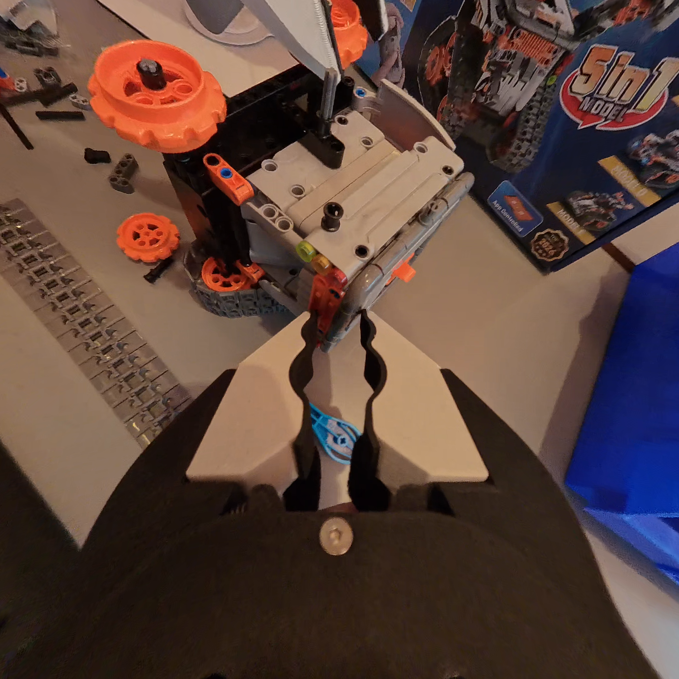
(1) In the actual world, the spot at pixel (597, 213) is how far from the spot at pixel (74, 241)? Tell me briefly.
Solution: 40.2 cm
(2) Given the spot at pixel (547, 179) and the spot at pixel (74, 241), return the one closer to the camera. Tell me briefly.
Solution: The spot at pixel (74, 241) is in front.
(3) Checking: how far is the spot at pixel (157, 264) from my camera right now? Tell me briefly.
Solution: 20.9 cm, roughly.
(4) Does the camera see the spot at pixel (263, 160) from a shorter distance than the spot at pixel (597, 213)?
Solution: Yes.
